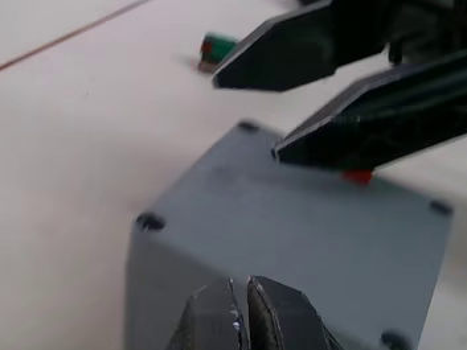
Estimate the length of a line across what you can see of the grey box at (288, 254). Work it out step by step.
Real size ≈ 8.3 cm
Opposite edges: (131, 236), (439, 273)
Size in pixels = √((439 − 131)² + (273 − 236)²) = 310 px
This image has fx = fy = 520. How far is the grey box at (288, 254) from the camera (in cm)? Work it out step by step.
Distance = focal length × real size ÷ size in pixels = 520 × 8.3 ÷ 310 = 13.9 cm
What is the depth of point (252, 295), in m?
0.088
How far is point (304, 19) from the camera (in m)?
0.190
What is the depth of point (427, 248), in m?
0.145
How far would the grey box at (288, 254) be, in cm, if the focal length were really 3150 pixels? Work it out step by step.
Distance = focal length × real size ÷ size in pixels = 3150 × 8.3 ÷ 310 = 84.3 cm
